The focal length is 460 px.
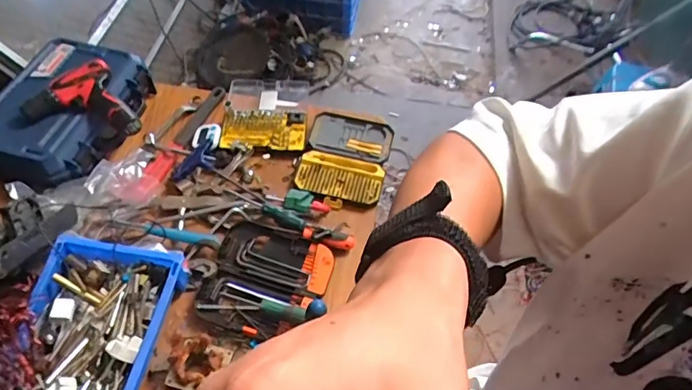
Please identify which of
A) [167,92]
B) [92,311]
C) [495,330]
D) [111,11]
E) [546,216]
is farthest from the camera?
[111,11]

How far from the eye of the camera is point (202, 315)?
82.0 centimetres

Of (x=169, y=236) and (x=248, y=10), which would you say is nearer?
(x=169, y=236)

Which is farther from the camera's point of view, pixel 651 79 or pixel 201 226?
pixel 651 79

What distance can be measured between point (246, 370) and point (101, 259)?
783 mm

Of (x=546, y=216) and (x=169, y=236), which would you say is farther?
(x=169, y=236)

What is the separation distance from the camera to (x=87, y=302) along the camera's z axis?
762mm

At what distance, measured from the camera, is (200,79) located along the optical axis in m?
2.298

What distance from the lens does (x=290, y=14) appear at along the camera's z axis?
8.491 ft

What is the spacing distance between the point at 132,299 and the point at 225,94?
21.93 inches

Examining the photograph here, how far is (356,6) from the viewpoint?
2.567 metres

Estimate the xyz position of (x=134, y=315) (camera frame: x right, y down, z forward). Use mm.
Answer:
(-343, 196, 750)

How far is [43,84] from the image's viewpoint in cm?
97.8

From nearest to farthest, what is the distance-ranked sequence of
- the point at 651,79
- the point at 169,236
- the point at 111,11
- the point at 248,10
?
the point at 169,236 < the point at 651,79 < the point at 111,11 < the point at 248,10

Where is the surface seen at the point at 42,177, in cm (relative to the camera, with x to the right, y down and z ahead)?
(-60.6, -3.5, 92.5)

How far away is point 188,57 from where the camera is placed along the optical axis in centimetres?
227.9

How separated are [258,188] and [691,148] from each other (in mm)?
834

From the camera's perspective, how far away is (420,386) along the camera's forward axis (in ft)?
0.431

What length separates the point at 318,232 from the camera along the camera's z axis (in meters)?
0.923

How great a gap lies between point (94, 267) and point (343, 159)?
21.08 inches

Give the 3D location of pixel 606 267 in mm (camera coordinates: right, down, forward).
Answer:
(163, 46, 290)

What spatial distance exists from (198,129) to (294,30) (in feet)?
5.348

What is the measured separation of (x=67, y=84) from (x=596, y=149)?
1003 millimetres
